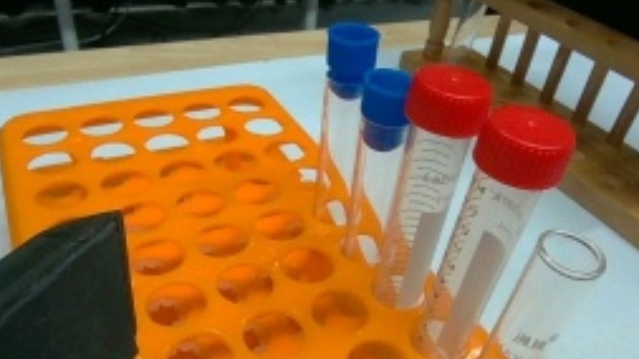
Question: Quick one: in the image, is the red cap at 524,147 right of the blue cap at 349,36 or left of it? Return JSON.
Answer: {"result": "right"}

Question: is a 3.3cm opening between the fingers wide enough for the blue cap at 349,36? Return JSON.
Answer: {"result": true}

Question: Going by the picture alone, is the red cap at 524,147 up or down from the blue cap at 349,36? One word. Return JSON.
Answer: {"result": "down"}

Question: In this gripper camera view, is the red cap at 524,147 too wide to fit between fingers that open to 4cm? Return JSON.
Answer: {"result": false}

